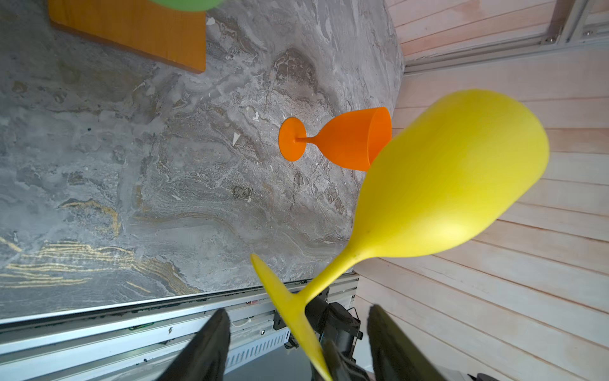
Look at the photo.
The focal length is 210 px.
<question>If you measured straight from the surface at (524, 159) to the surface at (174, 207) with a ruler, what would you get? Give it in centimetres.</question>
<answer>31.8 centimetres</answer>
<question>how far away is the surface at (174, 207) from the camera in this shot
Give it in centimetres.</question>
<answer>26.7 centimetres</answer>
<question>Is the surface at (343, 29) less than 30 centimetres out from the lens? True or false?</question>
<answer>false</answer>
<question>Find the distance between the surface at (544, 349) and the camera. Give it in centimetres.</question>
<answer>49.6 centimetres</answer>
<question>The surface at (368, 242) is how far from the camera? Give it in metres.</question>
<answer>0.134 metres</answer>
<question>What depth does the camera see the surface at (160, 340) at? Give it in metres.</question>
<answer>0.283 metres</answer>
